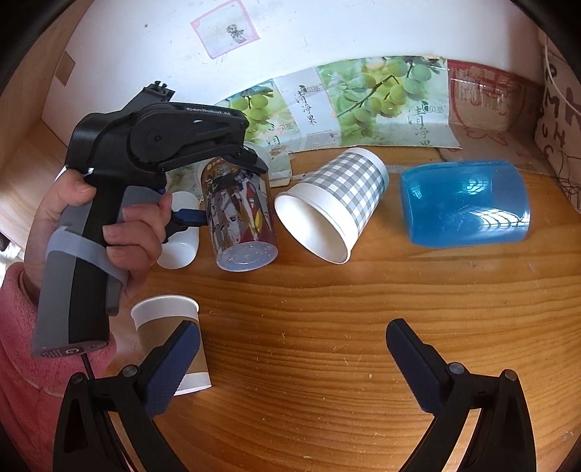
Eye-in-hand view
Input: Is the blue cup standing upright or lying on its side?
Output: Lying on its side
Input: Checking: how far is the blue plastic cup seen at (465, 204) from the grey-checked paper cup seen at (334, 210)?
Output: approx. 9.6 cm
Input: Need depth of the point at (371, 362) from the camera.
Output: approx. 14.3 cm
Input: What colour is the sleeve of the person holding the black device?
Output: Pink
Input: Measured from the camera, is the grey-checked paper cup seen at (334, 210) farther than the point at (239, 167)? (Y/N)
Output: N
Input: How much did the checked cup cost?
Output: Can't tell from the photo
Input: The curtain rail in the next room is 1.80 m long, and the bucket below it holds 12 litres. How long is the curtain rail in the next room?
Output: The curtain rail is 1.80 m long.
